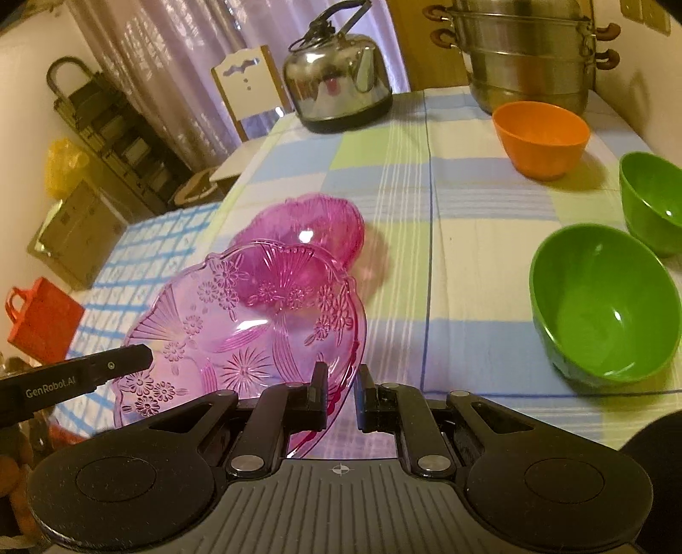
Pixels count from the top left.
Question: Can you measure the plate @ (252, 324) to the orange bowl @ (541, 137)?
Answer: 19.2 inches

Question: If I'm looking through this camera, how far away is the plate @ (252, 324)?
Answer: 8.0 inches

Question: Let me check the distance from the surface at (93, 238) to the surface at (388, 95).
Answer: 57.7 inches

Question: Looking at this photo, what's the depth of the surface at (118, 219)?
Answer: 61.3 inches

